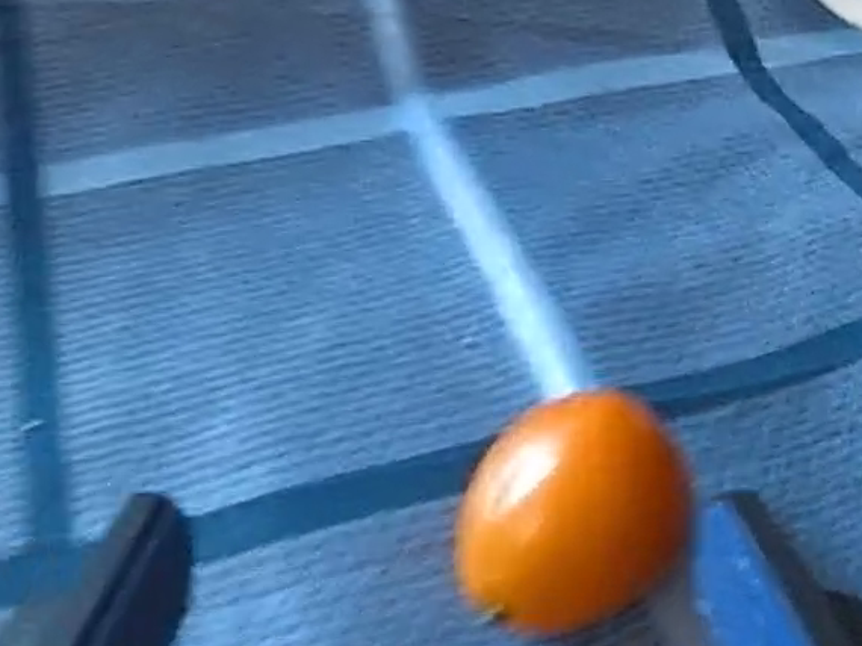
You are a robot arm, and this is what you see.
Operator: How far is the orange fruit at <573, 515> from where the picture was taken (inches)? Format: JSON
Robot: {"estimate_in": 5.2}
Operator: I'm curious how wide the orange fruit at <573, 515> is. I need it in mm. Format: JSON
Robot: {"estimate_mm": 41}
